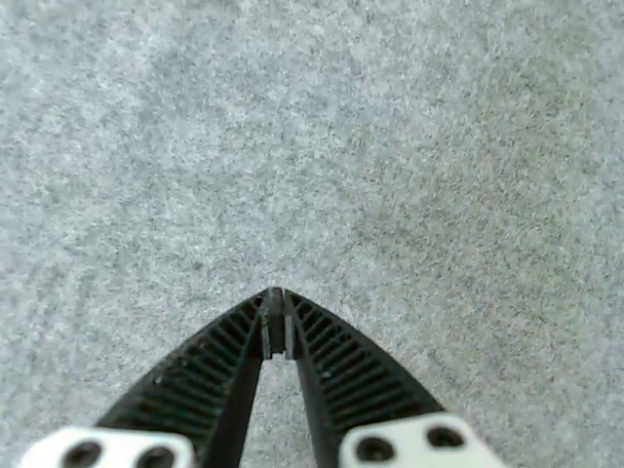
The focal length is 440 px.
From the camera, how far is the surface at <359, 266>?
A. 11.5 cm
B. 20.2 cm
B
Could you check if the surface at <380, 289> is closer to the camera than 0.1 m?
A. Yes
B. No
B
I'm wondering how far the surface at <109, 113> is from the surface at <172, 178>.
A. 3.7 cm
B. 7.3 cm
A
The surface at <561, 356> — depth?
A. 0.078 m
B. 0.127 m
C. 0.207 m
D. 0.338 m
C
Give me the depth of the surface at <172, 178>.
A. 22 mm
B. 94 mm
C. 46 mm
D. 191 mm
D
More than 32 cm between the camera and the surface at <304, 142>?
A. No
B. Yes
A
